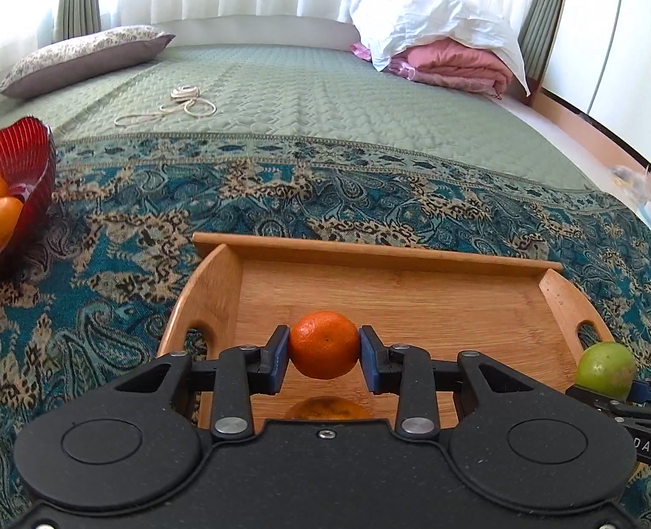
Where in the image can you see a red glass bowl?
[25,145]

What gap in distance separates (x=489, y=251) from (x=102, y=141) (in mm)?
552

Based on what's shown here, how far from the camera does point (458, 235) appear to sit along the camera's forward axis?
0.333 m

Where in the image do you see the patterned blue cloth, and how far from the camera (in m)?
(115, 243), 0.240 m

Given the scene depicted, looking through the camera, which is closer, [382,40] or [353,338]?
[353,338]

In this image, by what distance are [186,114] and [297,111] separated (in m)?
0.201

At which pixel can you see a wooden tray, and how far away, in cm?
(379, 254), 25.6 cm

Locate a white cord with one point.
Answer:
(179,103)

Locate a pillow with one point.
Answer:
(81,60)

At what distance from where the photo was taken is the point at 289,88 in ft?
2.143

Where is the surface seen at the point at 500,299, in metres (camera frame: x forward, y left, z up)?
(0.262, -0.161, -0.033)

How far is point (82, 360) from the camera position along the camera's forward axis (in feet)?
0.536

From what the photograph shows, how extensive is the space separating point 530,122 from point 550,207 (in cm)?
75.7

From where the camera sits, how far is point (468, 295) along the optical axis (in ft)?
0.850

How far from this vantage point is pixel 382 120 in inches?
22.77

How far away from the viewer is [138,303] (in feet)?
0.682

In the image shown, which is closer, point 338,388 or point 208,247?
point 338,388

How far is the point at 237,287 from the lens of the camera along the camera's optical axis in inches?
8.94

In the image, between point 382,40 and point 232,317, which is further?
point 382,40

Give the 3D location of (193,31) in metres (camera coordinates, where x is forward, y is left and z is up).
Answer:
(1.046, 0.591, 1.032)

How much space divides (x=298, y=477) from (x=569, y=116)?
1.596m

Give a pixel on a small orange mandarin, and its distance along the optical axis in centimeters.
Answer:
(324,344), 12.9 centimeters

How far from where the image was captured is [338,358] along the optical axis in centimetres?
12.9
